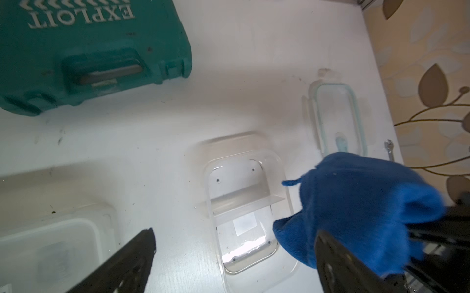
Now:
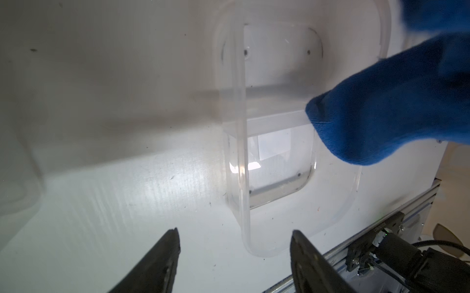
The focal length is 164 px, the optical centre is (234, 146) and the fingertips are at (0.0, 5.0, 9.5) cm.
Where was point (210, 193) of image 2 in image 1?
[207, 263]
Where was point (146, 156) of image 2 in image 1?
[171, 242]
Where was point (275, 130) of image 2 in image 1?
[243, 215]
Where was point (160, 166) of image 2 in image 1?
[179, 247]
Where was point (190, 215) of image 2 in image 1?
[196, 280]
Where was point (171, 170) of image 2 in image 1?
[185, 249]
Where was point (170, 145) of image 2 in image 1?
[183, 234]
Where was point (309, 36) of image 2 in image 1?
[251, 162]
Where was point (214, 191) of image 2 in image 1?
[210, 260]
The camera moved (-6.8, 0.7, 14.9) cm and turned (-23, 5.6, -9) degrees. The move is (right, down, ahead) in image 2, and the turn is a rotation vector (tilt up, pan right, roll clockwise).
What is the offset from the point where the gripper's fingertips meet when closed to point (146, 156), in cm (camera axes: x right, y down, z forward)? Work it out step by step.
In image 1: (171, 242)
Lens distortion: small
Without the rotation = (171, 242) rotated by (23, -5.6, 9) degrees = (153, 159)
Disparity in x = 153 - 146 = 7 px, too small to triangulate
Estimated depth ~ 13.4 cm
Right of the camera = (x - centre x) * depth / focal length = (146 - 234) * 13.4 / 164 = -7.2 cm
Down from the camera = (y - centre y) * depth / focal length = (156 - 146) * 13.4 / 164 = 0.8 cm
From the fingertips = (right, down, depth) - fingertips = (-7.2, 0.8, 13.4) - (0.0, 5.0, 9.5) = (-7.2, -4.2, 3.9) cm
Between the fingers? no
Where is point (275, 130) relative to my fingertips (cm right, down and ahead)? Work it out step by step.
In image 1: (243, 215)
Lens distortion: small
Without the rotation = (243, 215) rotated by (23, -5.6, 9) degrees = (222, 145)
Disparity in x = 222 - 275 = -53 px
Pixels from centre = 222 - 234 = -12 px
Depth = (focal length * move right - pixels from centre * move ahead) / disparity = (164 * (-6.8) - (-12) * 14.9) / (-53) = (-1115.2 - (-178.8)) / (-53) = -936.4 / (-53) = 17.7 cm
Right of the camera = (x - centre x) * depth / focal length = (275 - 234) * 17.7 / 164 = 4.4 cm
Down from the camera = (y - centre y) * depth / focal length = (130 - 146) * 17.7 / 164 = -1.7 cm
From the fingertips = (right, down, depth) - fingertips = (4.4, -1.7, 17.7) - (0.0, 5.0, 9.5) = (4.4, -6.7, 8.2) cm
Between the fingers? no
